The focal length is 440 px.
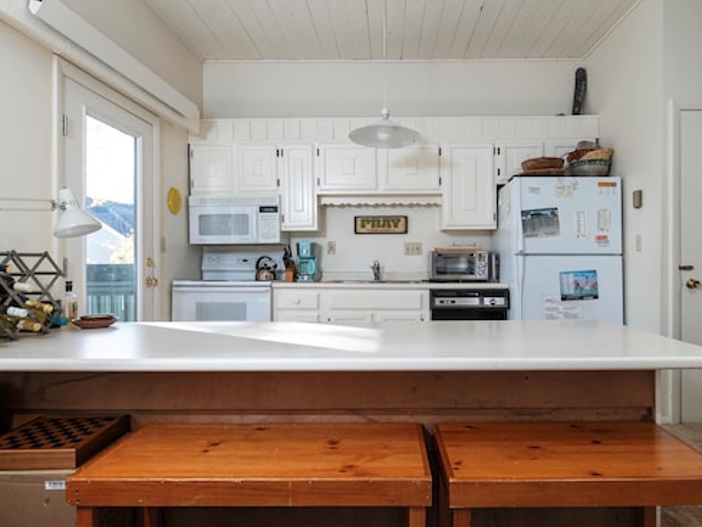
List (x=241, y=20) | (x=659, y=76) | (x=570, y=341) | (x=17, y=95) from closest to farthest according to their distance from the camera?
1. (x=570, y=341)
2. (x=17, y=95)
3. (x=659, y=76)
4. (x=241, y=20)

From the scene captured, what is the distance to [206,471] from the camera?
111cm

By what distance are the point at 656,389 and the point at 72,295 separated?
2.45 metres

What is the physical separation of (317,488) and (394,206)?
3.13m

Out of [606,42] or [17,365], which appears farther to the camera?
[606,42]

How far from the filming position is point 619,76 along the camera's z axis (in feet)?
10.4

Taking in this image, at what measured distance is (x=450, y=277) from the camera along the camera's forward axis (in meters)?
3.61

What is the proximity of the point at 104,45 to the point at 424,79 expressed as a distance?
8.23 ft

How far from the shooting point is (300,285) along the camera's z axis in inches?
137

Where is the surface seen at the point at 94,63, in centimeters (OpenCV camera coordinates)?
(-134, -105, 241)

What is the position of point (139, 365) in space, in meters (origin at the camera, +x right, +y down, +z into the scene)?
(-0.52, 0.25, 1.14)

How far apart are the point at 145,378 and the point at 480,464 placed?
3.45ft

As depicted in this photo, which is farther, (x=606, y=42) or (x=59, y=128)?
(x=606, y=42)

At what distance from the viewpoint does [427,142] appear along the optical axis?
3642mm

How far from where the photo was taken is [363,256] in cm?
404

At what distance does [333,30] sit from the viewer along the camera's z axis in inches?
135

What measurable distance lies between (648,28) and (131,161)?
3.56 meters

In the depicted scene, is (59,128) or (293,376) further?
(59,128)

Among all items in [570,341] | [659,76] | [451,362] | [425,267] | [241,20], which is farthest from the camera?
[425,267]

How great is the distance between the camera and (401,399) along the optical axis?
1.43m

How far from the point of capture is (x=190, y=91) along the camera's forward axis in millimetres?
3794

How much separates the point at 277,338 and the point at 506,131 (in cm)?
301

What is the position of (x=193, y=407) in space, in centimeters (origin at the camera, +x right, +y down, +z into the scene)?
(-50, 46, 146)
